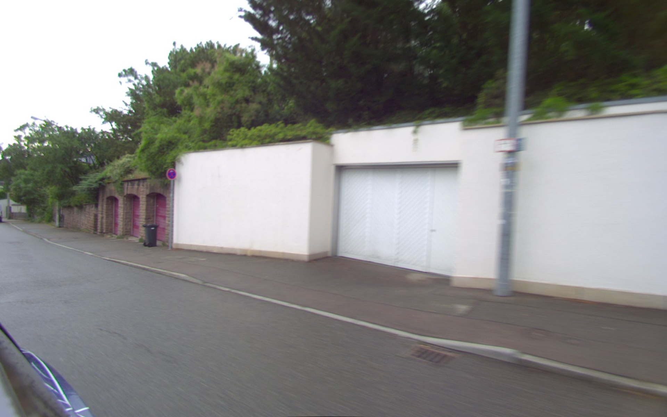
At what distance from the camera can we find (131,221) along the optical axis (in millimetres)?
18562

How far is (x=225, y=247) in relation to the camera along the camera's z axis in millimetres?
11316

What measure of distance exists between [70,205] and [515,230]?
28.8 meters

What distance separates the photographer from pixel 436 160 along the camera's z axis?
756cm

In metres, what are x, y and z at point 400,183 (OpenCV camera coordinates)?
(1.75, -0.56, 8.47)

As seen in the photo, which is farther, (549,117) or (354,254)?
(354,254)

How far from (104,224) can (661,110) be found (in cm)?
2382

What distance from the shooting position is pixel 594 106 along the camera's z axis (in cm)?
573

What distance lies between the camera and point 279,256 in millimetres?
9528

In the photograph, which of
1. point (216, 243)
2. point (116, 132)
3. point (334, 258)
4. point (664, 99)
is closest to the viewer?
point (664, 99)

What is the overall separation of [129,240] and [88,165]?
1483 centimetres

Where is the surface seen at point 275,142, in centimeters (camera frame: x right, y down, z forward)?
(-158, -190, 1040)

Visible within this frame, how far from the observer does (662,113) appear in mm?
4695

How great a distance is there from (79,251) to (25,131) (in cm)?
4401

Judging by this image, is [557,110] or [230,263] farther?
[230,263]

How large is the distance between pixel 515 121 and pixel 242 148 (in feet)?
25.3

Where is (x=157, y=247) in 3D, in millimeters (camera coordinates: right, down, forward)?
(-7343, 1691, 14900)

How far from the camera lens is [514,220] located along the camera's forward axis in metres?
5.52

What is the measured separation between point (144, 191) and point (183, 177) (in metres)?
4.42

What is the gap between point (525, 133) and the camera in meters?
5.62

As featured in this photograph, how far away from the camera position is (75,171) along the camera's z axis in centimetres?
2707

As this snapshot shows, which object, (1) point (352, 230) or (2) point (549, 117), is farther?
(1) point (352, 230)

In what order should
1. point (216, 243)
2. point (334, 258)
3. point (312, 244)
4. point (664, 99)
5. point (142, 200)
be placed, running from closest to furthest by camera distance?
1. point (664, 99)
2. point (312, 244)
3. point (334, 258)
4. point (216, 243)
5. point (142, 200)
